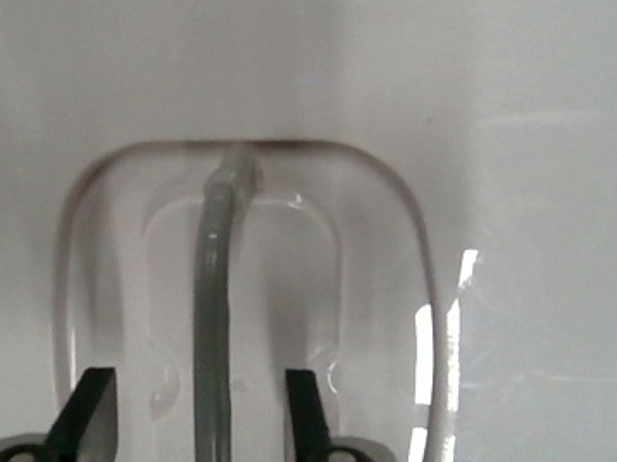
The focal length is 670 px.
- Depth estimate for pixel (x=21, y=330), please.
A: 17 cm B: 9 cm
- A
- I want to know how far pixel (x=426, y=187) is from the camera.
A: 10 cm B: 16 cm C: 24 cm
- B
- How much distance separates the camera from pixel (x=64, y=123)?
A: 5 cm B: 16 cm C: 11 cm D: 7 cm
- B
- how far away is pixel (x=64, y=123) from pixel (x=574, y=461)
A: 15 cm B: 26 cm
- A
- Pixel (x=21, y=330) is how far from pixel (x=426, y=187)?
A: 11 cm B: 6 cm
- A
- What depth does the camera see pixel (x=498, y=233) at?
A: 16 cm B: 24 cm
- A
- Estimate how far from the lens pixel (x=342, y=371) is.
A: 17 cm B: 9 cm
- A
